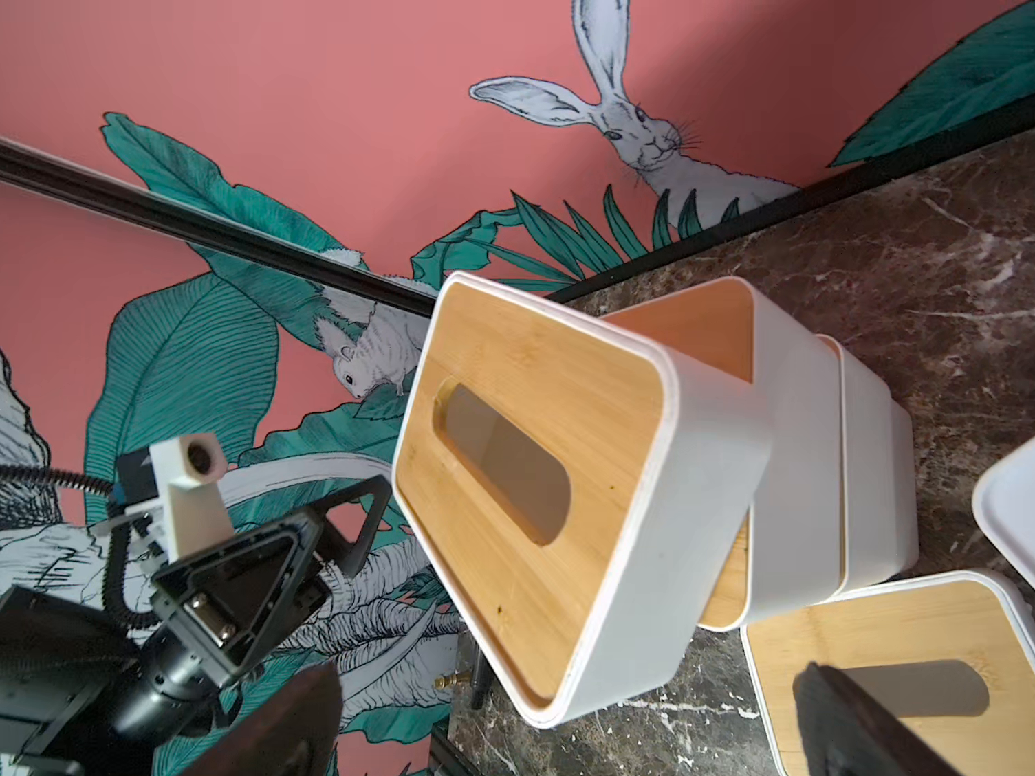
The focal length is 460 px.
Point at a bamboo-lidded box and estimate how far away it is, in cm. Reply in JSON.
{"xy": [580, 451], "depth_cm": 15.0}
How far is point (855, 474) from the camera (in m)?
0.244
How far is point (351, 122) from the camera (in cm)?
46.1
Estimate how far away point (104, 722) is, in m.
0.262
